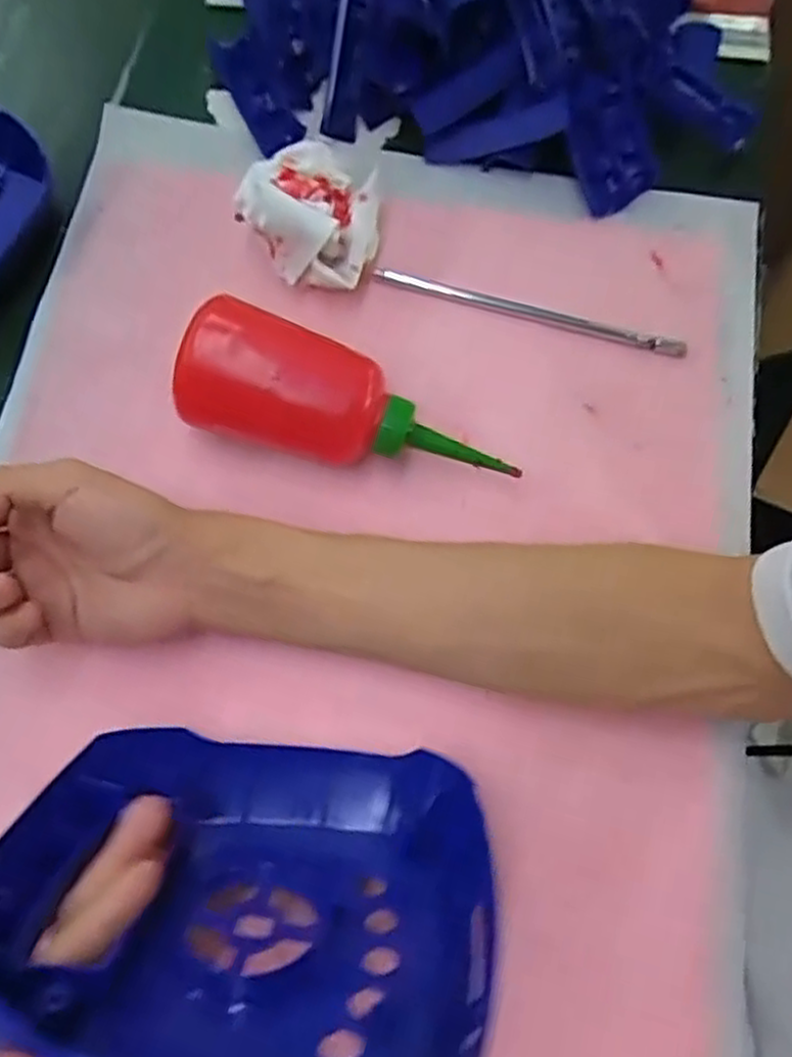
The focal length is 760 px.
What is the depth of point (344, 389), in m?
0.36
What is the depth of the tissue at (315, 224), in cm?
41.3
